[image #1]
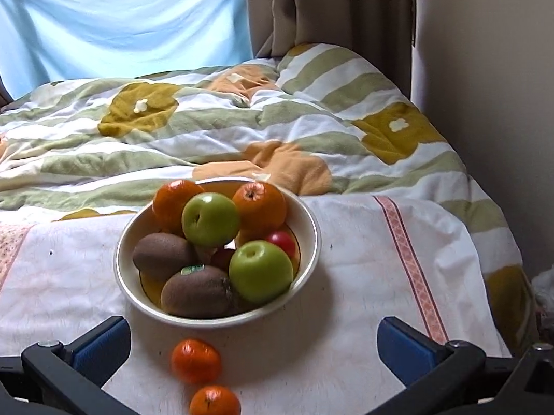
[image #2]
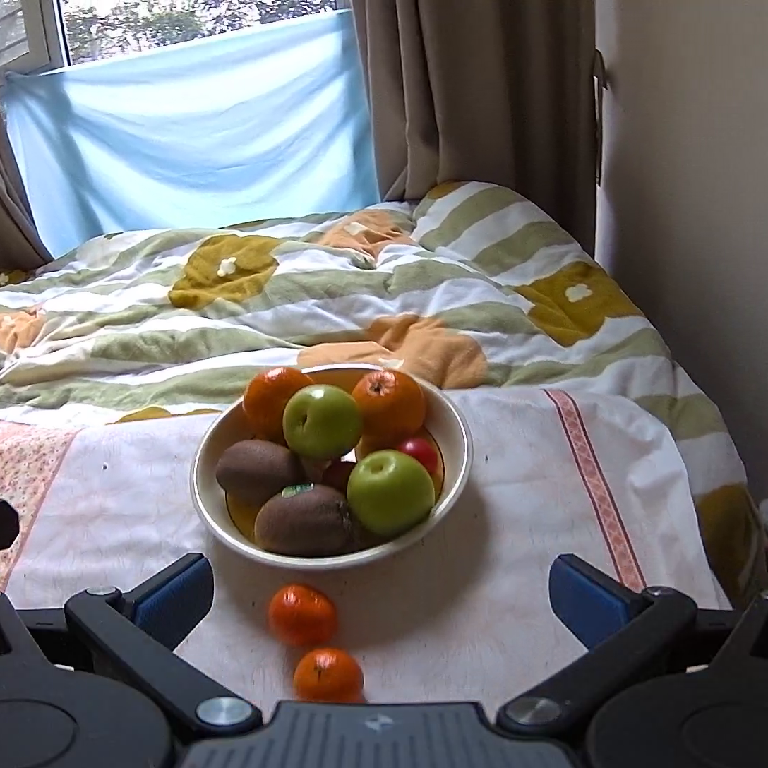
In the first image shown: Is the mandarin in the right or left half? left
